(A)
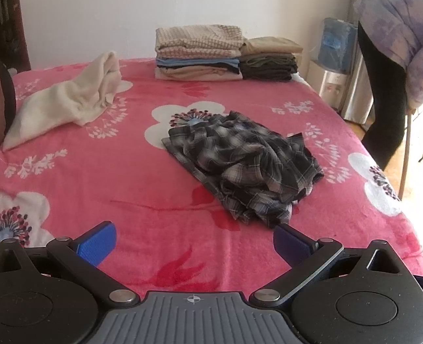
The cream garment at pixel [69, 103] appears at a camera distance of 23.4 inches.
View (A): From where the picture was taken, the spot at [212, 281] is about 14.2 inches away.
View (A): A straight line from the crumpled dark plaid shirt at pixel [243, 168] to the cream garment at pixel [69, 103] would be 20.3 inches long.
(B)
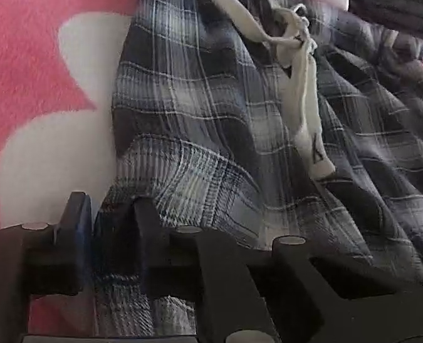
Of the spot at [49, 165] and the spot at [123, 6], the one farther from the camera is the spot at [123, 6].
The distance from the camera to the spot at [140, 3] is 10.1 inches.
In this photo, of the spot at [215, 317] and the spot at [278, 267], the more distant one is the spot at [278, 267].
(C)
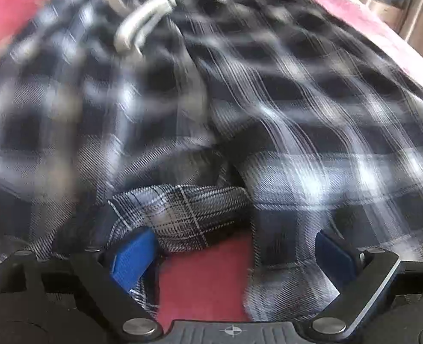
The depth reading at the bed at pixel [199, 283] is 5.7 inches.
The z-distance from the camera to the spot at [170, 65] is 9.1 inches.
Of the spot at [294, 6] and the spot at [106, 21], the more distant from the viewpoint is the spot at [294, 6].
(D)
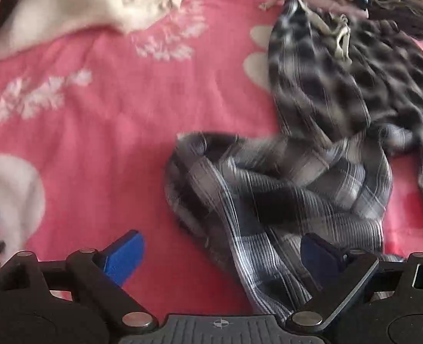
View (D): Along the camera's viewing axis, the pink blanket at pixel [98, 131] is 9.8 inches out.
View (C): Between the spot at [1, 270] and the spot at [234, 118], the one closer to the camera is the spot at [1, 270].
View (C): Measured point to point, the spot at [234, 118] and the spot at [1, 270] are 5.8 inches apart.
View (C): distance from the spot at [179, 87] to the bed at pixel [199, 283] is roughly 5.1 inches
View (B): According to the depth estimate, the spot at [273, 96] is 9.8 inches from the camera.
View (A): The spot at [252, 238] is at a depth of 16.8 inches.
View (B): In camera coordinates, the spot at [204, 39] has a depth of 10.4 inches.
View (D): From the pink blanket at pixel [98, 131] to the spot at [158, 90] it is 3.1 inches.
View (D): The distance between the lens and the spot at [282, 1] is 19.3 inches.
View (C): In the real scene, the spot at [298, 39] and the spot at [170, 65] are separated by 5.5 inches, point to point.
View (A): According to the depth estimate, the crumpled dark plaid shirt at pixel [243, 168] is 17.1 inches from the camera.
